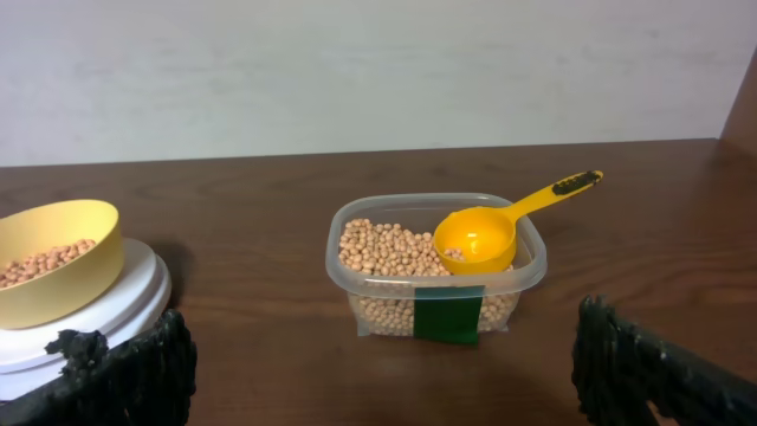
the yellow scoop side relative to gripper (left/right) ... Right
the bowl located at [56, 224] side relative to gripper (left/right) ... Left
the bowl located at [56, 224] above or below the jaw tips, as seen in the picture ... Above
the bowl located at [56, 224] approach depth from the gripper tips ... 0.22 metres
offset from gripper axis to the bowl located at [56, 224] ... Left by 0.28 metres, down by 0.08 metres
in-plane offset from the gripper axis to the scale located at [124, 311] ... Left by 0.19 metres, down by 0.12 metres
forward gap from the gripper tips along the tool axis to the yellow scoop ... 0.21 metres
